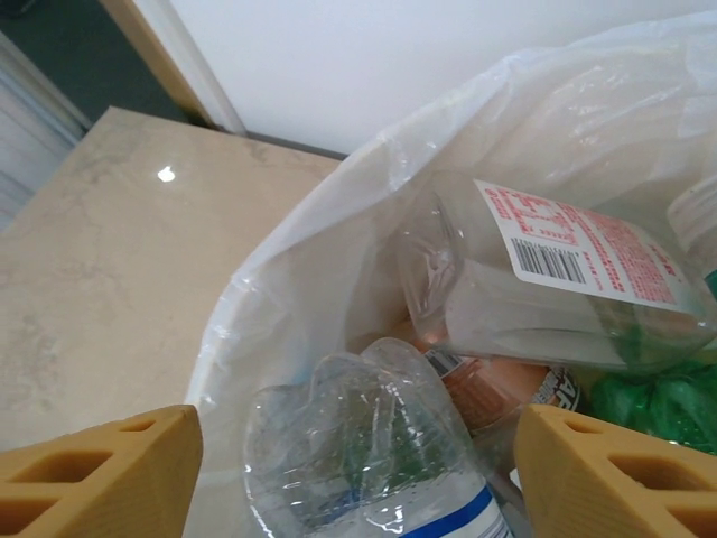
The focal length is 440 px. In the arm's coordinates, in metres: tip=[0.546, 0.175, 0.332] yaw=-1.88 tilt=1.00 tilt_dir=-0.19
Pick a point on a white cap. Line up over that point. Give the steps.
White cap: at (692, 212)
Going straight down, the gripper lands at: (434, 496)
Error right in the picture ≈ 0.123 m
Error up in the picture ≈ 0.089 m
Picture right, in the arm's axes = (cos(yaw), sin(yaw)) = (cos(-1.88), sin(-1.88)) = (-0.304, -0.953)
Picture up, in the arm's axes = (-sin(yaw), cos(yaw)) = (0.953, -0.304)
Move = error right × picture right + error up × picture up = 0.123 × (-0.304, -0.953) + 0.089 × (0.953, -0.304) = (0.047, -0.144) m
Goal = tip + move = (0.546, 0.175) + (0.047, -0.144) = (0.593, 0.031) m
Length of the move = √(0.047² + (-0.144)²) = 0.151 m
Already lined up (within 0.02 m)? 0.151 ≥ 0.02, so no
